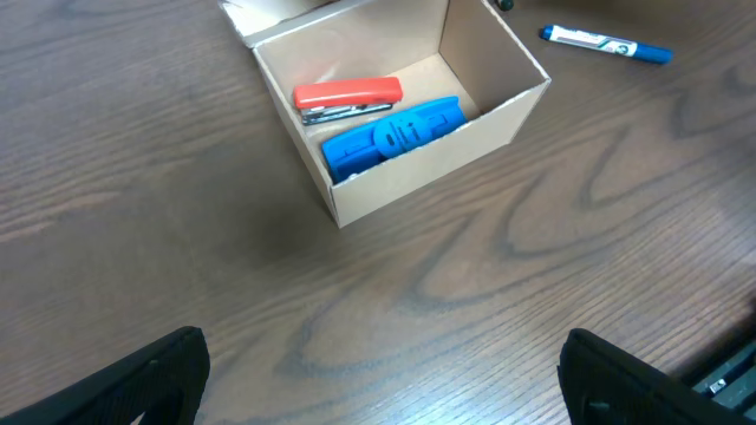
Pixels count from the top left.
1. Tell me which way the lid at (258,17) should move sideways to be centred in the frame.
Right.
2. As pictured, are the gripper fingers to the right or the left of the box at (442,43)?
Left.
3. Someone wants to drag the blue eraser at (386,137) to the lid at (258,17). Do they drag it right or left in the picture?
Left.
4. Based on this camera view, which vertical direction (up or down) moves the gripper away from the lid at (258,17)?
Down.
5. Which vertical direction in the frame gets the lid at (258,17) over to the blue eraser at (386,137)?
Down.
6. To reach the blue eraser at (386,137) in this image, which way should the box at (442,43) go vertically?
Down.
